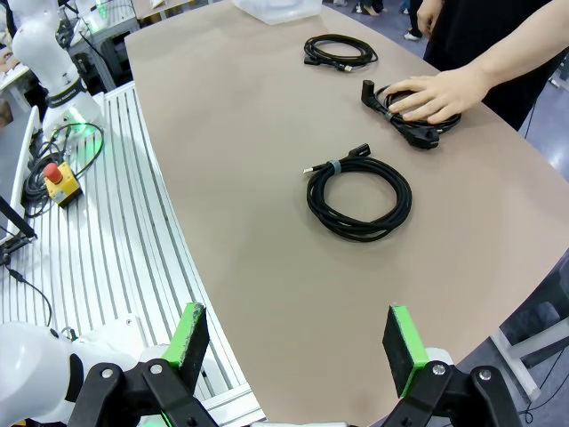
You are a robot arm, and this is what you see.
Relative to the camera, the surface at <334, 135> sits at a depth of 49 cm.
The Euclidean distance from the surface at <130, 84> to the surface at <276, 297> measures 95 cm.
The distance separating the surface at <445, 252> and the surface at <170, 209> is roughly 51 cm.
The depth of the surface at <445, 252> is 37 cm.
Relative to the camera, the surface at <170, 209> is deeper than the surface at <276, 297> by 27 cm.
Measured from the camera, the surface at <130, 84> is 94 cm away.
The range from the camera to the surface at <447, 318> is 32 cm.
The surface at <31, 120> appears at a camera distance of 83 cm.
